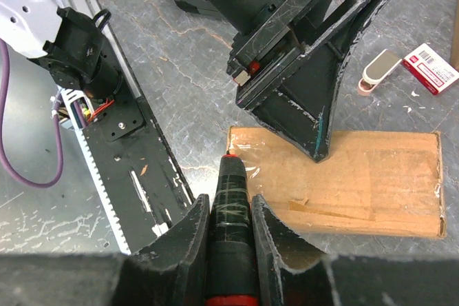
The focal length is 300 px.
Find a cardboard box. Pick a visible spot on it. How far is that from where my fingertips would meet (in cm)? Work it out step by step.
Where the fingertips would meet: pixel (232, 199), depth ≈ 15.0 cm
Cardboard box: pixel (369, 192), depth ≈ 23.5 cm
Forward = object depth - fingertip depth = 23.5 - 15.0 = 8.5 cm
Right of the fingertips ≈ 10.8 cm
Down from the fingertips ≈ 0.4 cm
Distance = sqrt(forward^2 + right^2 + down^2) = sqrt(8.5^2 + 10.8^2 + 0.4^2) = 13.7 cm
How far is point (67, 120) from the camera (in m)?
0.506
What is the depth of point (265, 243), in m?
0.086
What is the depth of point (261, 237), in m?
0.093
